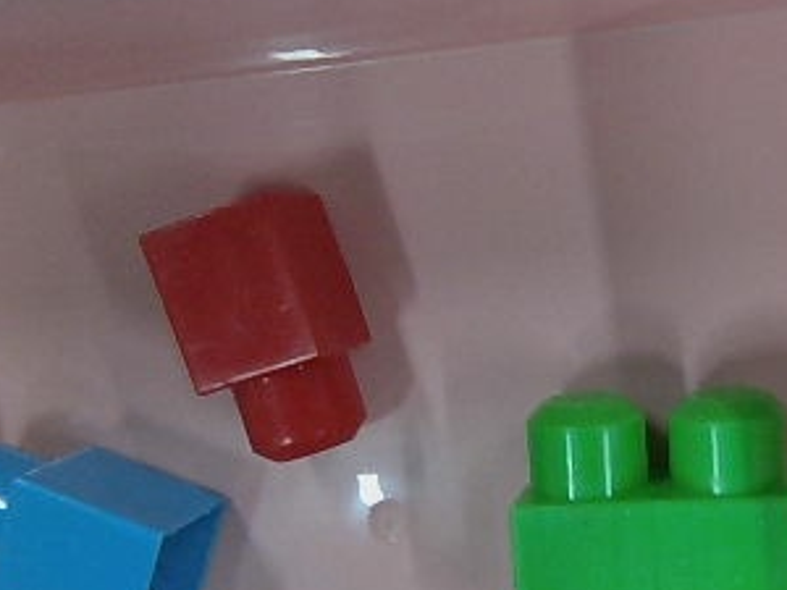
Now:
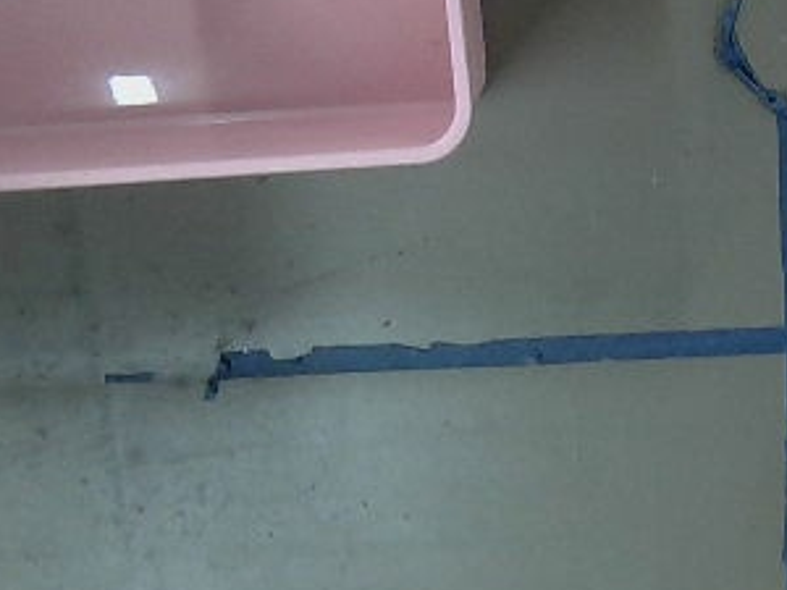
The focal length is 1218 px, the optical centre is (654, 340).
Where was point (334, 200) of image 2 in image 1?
out of view
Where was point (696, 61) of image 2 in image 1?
out of view
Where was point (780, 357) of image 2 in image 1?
out of view
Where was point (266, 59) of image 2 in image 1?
out of view
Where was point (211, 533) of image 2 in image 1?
out of view
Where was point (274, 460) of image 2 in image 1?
out of view
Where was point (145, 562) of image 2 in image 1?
out of view
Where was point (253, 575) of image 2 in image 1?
out of view
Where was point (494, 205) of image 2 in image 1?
out of view
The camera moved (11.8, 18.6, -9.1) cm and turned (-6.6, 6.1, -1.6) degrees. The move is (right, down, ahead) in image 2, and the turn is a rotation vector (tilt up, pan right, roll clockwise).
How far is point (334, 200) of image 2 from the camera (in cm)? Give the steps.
In image 1: out of view, so can't triangulate
Estimated depth ~ 42.1 cm
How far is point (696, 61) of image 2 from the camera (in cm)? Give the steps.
In image 1: out of view, so can't triangulate
Estimated depth ~ 41.0 cm
